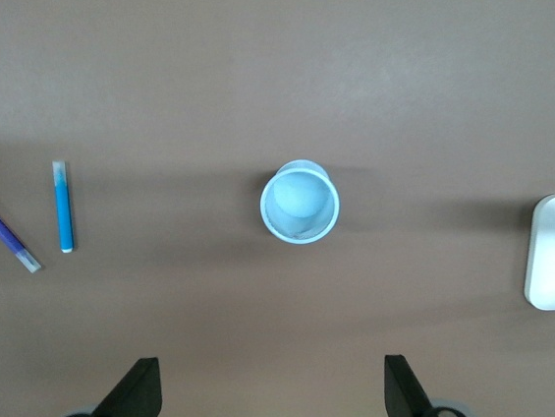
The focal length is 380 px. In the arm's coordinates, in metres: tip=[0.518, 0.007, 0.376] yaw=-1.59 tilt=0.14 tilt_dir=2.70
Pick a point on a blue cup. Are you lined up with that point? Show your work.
Blue cup: pixel (299, 198)
Spot straight below the gripper: (303, 200)
Offset right in the image ≈ -0.005 m
Offset up in the image ≈ 0.004 m
Image right, in the arm's axes = (cos(yaw), sin(yaw)) = (cos(-1.59), sin(-1.59)) = (-0.019, -1.000)
Image up, in the arm's axes = (-sin(yaw), cos(yaw)) = (1.000, -0.019)
Move = offset right · image right + offset up · image up = -0.005 · (-0.019, -1.000) + 0.004 · (1.000, -0.019) = (0.004, 0.005) m
Target = tip + move = (0.518, 0.007) + (0.004, 0.005) = (0.522, 0.012) m
Distance to move = √(0.004² + 0.005²) = 0.006 m
Lined up (within 0.02 m)? 0.006 < 0.02, so yes
